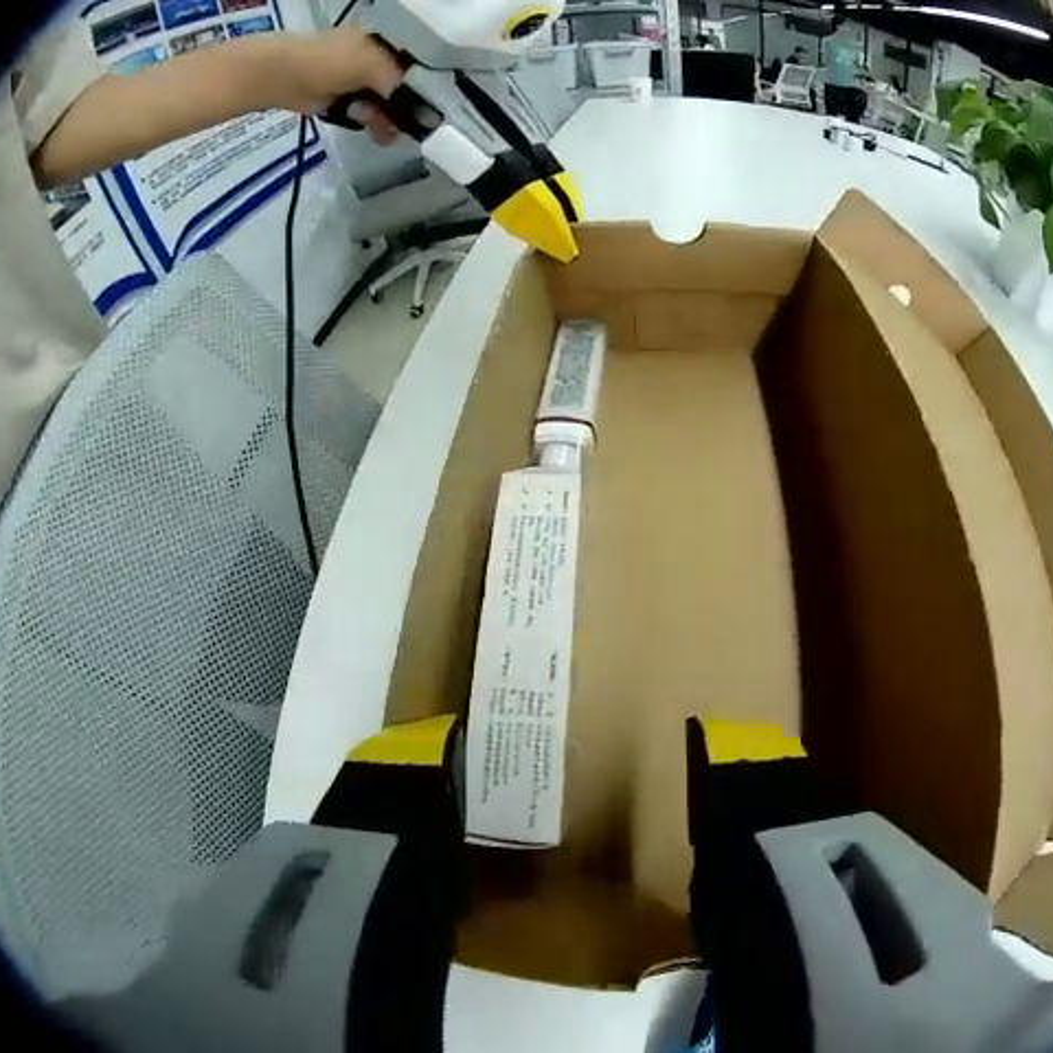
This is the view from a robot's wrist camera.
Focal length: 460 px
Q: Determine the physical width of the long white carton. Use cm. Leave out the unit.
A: 2.6
